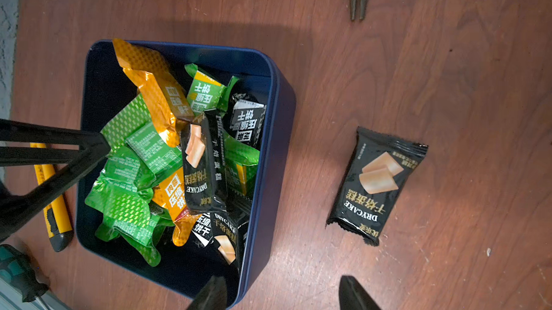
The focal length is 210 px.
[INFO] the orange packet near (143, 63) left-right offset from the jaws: 11.9 centimeters left
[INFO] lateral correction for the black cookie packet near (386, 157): 7.9 centimeters right
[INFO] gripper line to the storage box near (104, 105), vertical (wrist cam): 5.4 centimeters up
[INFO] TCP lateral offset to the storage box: 18.4 centimeters left
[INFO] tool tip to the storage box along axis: 15.0 centimeters
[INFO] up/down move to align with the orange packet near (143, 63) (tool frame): 8.8 centimeters up
